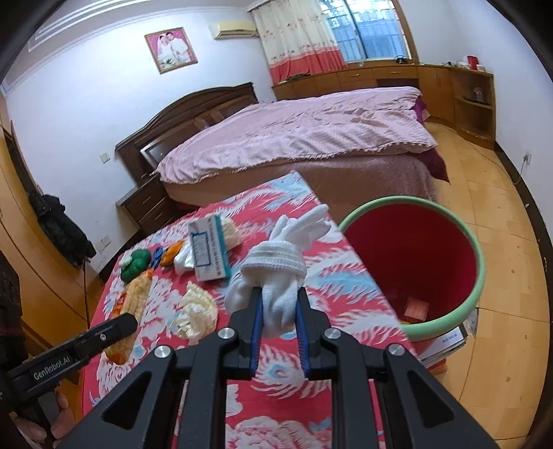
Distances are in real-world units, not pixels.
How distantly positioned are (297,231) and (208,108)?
8.794 ft

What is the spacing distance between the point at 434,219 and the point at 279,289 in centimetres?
32.4

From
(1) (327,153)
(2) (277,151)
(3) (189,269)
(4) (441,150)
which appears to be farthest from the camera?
(4) (441,150)

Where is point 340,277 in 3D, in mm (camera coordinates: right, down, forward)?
(72, 43, 231)

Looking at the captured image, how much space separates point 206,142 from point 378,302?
1850 mm

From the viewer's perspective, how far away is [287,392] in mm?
156

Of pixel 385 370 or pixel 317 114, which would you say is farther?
pixel 317 114

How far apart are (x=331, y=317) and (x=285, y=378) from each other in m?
0.076

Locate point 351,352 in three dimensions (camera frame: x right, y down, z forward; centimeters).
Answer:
(2.7, 4.1, 6.6)

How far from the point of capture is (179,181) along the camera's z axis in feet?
4.644

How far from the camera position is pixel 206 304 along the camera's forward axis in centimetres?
23.7

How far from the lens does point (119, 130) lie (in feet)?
4.692

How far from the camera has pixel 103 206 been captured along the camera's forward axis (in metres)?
1.502

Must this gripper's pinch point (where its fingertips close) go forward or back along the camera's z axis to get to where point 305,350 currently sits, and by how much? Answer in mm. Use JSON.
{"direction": "back", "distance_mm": 53}

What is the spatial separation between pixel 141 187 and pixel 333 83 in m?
2.761

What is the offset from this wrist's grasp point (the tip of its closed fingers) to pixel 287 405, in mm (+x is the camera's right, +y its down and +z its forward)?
(8, 110, 17)

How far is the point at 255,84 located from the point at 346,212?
2.967 meters

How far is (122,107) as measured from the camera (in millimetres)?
1368

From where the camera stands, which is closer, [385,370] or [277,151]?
[385,370]

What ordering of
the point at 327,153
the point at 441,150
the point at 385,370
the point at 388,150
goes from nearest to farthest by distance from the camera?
the point at 385,370 < the point at 388,150 < the point at 327,153 < the point at 441,150

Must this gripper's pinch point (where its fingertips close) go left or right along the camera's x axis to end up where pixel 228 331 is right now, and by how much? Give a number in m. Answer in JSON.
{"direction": "left", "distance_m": 0.021}

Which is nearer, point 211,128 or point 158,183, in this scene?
point 158,183

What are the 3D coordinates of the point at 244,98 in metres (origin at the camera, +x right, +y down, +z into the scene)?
(-0.457, -1.957, 2.428)

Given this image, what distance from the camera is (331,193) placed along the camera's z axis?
780 mm

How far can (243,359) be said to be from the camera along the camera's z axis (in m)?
0.070

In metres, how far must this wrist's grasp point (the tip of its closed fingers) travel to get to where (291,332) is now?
0.095

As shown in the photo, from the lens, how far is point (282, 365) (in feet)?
0.585
